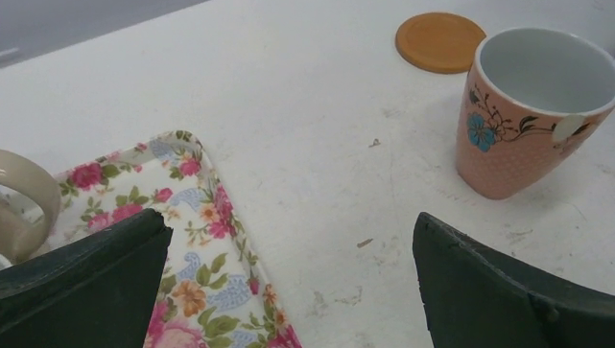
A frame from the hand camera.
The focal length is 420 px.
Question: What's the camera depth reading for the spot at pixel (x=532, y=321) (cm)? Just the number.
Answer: 7.1

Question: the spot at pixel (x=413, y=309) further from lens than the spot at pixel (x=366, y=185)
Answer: no

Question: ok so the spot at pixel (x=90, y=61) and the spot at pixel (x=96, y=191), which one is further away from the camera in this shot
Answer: spot at pixel (x=90, y=61)

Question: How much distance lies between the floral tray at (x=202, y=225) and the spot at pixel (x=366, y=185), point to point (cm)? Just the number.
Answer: 12.7

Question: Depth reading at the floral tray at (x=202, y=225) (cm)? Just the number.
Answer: 30.3

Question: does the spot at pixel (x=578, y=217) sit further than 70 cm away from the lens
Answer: no

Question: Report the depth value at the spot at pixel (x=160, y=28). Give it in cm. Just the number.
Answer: 45.6

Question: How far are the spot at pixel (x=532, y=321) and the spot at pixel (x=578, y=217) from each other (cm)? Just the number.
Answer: 27.6

